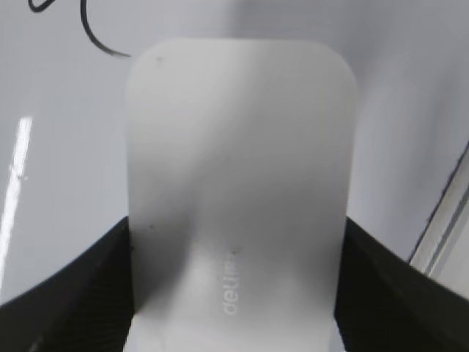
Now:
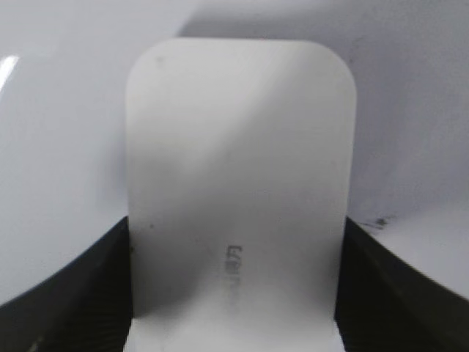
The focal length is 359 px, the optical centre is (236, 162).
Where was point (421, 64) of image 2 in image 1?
out of view
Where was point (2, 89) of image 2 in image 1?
out of view
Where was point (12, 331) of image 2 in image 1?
on the gripper
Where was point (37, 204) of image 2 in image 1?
out of view
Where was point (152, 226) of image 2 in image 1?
moved
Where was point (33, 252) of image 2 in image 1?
out of view
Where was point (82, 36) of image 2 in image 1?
out of view
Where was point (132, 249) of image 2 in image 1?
on the gripper
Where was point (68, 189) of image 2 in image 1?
out of view
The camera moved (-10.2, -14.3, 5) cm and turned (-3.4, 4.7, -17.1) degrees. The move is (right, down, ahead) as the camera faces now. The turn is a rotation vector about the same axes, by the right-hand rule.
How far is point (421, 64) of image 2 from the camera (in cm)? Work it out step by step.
Same point in image 1: out of view, so can't triangulate
Depth: about 12.6 cm
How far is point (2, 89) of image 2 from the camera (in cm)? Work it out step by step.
Same point in image 1: out of view, so can't triangulate
Depth: about 13.9 cm
